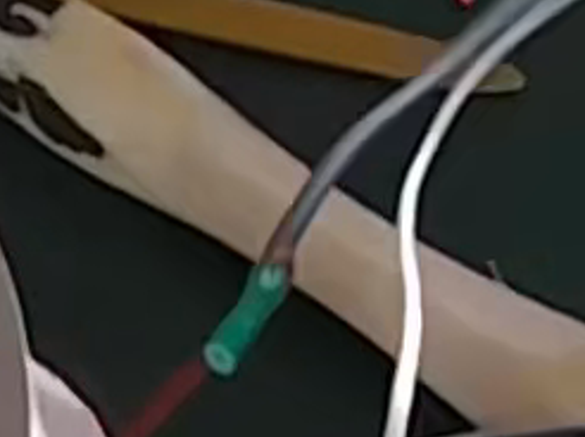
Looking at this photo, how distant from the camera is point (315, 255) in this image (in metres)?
0.354

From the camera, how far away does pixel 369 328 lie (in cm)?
34.7

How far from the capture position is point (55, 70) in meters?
0.377

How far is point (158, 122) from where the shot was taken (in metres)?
0.371

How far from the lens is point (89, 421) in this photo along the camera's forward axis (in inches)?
12.92

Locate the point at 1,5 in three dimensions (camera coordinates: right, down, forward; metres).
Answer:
(-0.077, -0.056, 0.385)

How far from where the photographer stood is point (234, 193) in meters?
0.364

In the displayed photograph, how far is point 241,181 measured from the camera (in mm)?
364

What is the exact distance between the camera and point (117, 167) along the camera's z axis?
37.2 cm

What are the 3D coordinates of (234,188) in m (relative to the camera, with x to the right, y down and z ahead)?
(-0.015, -0.007, 0.364)

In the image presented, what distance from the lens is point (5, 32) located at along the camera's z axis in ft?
1.248
